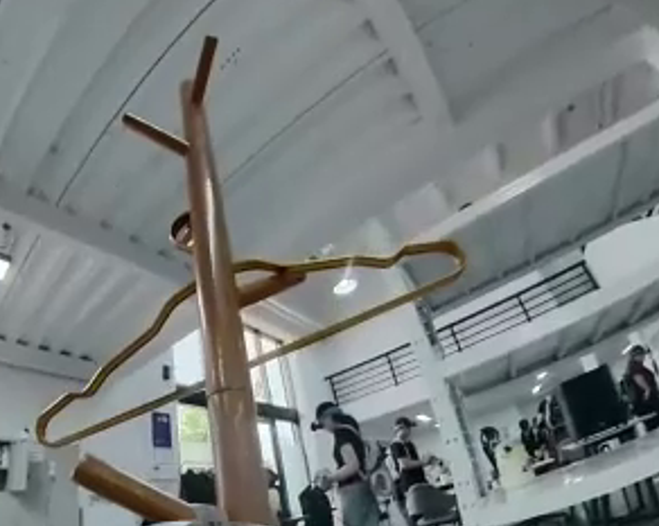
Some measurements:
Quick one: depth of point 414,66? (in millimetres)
1660 millimetres.
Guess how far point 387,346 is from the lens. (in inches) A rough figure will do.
252 inches.
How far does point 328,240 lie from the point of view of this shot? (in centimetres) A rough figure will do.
230 centimetres.
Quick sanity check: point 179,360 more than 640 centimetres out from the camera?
No.
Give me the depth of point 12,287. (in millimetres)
1913 millimetres.
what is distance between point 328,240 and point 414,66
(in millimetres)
1107 millimetres.
